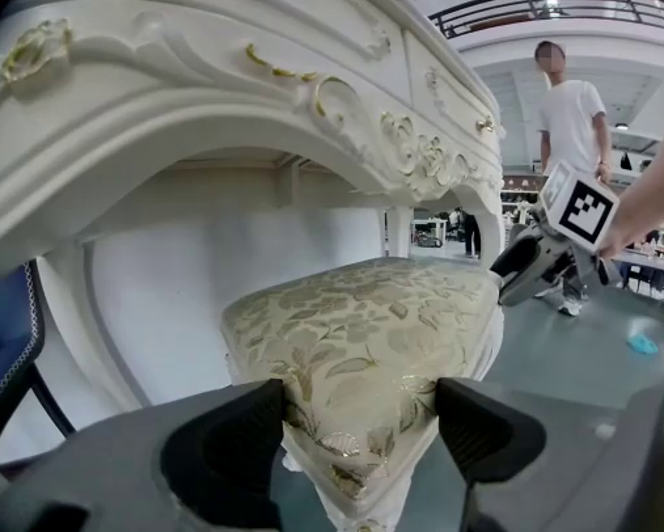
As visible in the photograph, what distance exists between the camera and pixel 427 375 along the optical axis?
81 mm

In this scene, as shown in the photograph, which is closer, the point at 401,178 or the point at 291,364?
the point at 291,364

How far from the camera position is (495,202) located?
1.053ft

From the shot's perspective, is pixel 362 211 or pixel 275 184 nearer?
pixel 275 184

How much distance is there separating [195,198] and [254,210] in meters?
0.139

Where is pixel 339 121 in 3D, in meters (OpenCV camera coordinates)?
(0.002, -0.087, 0.106)

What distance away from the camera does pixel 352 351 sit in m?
0.094

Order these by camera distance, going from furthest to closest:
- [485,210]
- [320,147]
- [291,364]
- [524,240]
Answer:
[485,210] → [524,240] → [320,147] → [291,364]

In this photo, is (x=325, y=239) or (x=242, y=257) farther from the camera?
(x=325, y=239)

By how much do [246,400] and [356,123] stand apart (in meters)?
0.158

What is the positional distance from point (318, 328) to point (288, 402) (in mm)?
43

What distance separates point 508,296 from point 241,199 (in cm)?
54.8

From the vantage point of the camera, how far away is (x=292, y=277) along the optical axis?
579mm

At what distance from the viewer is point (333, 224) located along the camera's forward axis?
0.635 meters

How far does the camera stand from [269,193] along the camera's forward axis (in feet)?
1.616

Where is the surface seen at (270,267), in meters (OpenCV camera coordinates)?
(-0.167, 0.004, 0.533)

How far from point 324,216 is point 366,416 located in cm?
58.3

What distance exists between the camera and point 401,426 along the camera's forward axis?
0.066 metres

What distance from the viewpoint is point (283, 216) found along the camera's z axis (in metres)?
0.531

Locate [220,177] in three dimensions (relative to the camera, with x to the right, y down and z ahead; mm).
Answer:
(-254, -201, 415)

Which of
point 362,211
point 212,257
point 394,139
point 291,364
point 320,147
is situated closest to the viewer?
point 291,364

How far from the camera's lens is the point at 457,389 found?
0.199 ft

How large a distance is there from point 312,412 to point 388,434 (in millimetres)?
34
